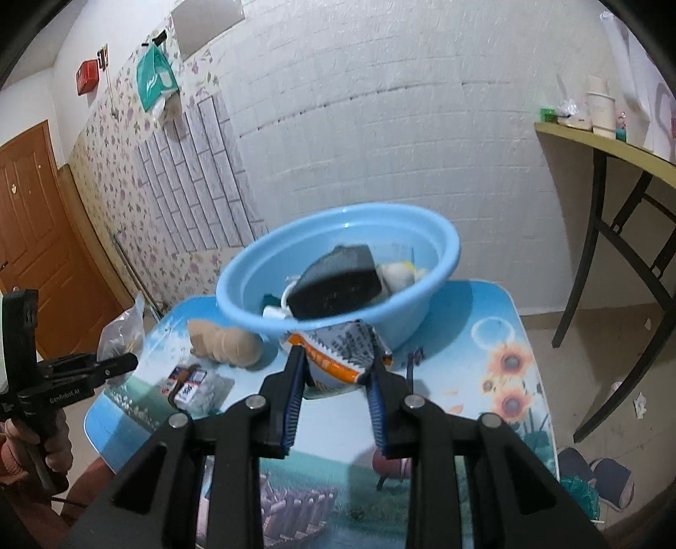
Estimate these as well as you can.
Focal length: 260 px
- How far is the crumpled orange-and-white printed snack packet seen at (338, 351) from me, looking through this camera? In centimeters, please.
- 11.0 cm, roughly.
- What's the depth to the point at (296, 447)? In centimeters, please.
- Estimated at 18.2 cm.
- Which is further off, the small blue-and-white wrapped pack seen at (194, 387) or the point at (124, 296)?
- The point at (124, 296) is more distant.
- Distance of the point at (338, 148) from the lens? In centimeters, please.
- It's roughly 65.4 cm from the lens.
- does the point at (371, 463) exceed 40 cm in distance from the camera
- no
